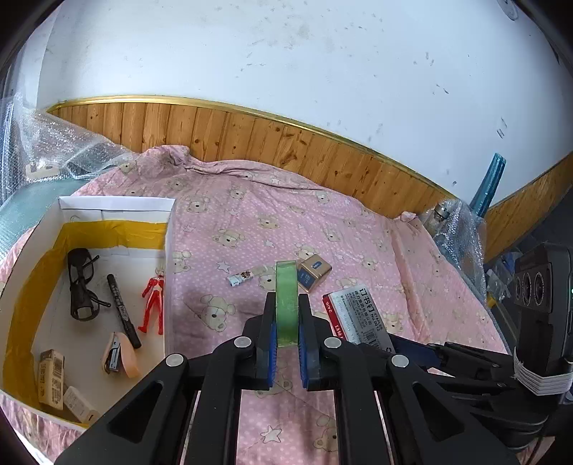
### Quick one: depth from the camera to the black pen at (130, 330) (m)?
Approx. 0.222 m.

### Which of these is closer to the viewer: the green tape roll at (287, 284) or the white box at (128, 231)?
The green tape roll.

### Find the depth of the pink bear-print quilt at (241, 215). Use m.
Approx. 0.530 m.

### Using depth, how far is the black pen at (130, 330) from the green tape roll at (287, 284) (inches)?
Approx. 10.2 in.

